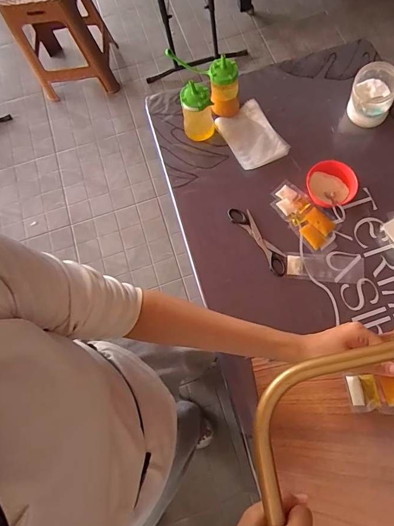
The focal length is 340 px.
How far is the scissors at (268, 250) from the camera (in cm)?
70.8
